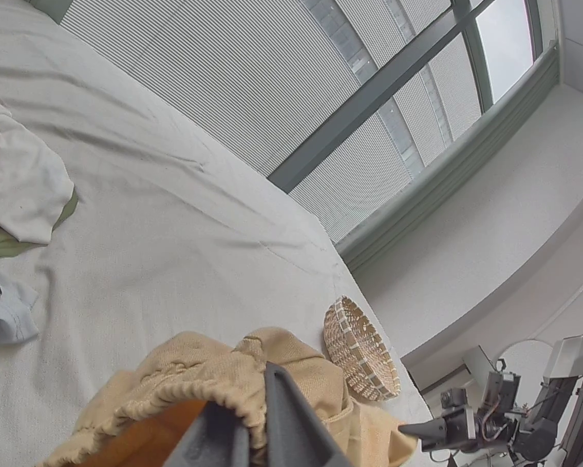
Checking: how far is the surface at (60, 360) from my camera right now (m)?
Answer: 0.17 m
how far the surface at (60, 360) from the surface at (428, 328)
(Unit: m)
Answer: 2.09 m
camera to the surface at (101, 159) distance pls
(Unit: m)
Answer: 0.38 m
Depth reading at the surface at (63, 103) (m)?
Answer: 0.37 m
